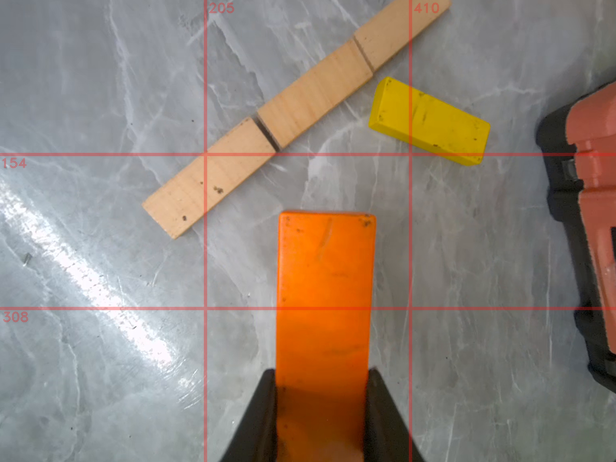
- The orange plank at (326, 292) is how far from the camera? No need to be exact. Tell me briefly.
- Approximately 8 centimeters.
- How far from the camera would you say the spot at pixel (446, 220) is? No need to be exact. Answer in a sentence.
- I'd say 21 centimeters.
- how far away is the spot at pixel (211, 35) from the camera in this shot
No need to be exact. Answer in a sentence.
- It's roughly 16 centimeters from the lens.
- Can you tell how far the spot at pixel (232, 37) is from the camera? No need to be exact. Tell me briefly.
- Somewhere near 16 centimeters.
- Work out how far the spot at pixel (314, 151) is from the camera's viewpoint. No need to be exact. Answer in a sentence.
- It's 18 centimeters away.
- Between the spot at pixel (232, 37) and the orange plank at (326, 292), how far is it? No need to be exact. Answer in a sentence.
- My estimate is 16 centimeters.
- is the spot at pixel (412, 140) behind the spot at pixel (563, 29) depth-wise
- No
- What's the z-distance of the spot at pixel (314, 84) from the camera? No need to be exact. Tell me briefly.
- Depth: 16 centimeters.
